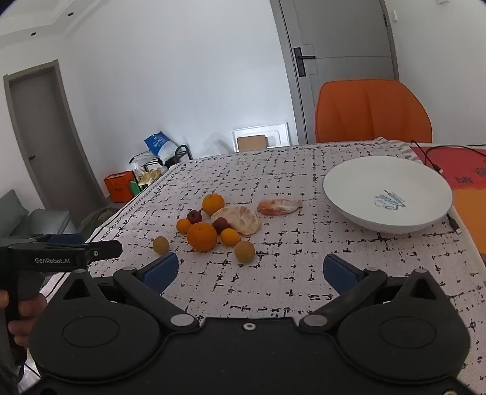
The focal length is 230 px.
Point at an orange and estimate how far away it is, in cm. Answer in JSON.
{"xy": [201, 235], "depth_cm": 29.2}
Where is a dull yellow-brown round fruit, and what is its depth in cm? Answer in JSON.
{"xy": [243, 250], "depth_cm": 26.6}
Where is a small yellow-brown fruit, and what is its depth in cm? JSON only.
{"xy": [230, 238], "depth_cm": 29.9}
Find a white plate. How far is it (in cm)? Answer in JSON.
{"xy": [383, 194], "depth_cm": 31.5}
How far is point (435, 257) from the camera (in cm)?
19.2
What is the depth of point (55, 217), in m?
1.201
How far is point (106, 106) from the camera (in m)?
1.927
